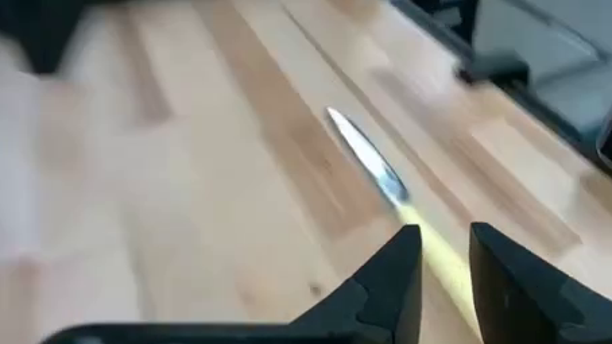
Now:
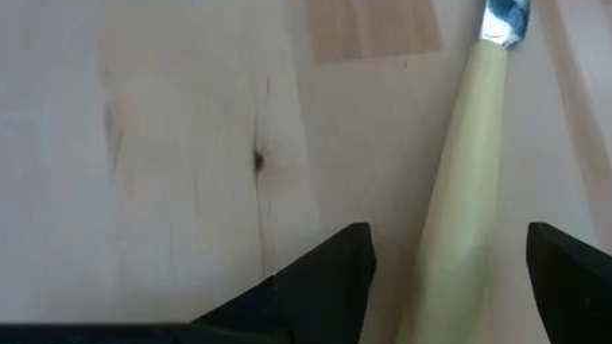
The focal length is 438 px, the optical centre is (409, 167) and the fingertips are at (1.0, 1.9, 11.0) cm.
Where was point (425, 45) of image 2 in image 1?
[377, 219]
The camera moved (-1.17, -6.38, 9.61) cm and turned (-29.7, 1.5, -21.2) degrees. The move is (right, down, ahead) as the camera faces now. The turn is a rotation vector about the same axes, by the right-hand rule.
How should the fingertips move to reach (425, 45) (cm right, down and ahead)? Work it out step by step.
Same point in image 1: (377, 219)
Lens distortion: small
With the camera's turn undone = (377, 219) rotated by (29.7, -1.5, 21.2) degrees = (389, -32)
Disparity in y = -32 - 45 = -77 px
Pixels from centre = -32 - 167 = -199 px
Depth = (focal length · move down - pixels from centre · move ahead) / disparity = (438 · (-6.38) - (-199) · 9.61) / (-77) = (-2794.44 - (-1912.39)) / (-77) = -882.05 / (-77) = 11.5 cm
Right of the camera = (x - centre x) · depth / focal length = (425 - 409) · 11.5 / 438 = 0.4 cm
Down from the camera = (y - centre y) · depth / focal length = (45 - 167) · 11.5 / 438 = -3.2 cm
Offset = (right, down, depth) - fingertips = (0.4, -3.2, 11.5) - (1.0, 1.9, 11.0) = (-0.6, -5.1, 0.5) cm
Between the fingers? no
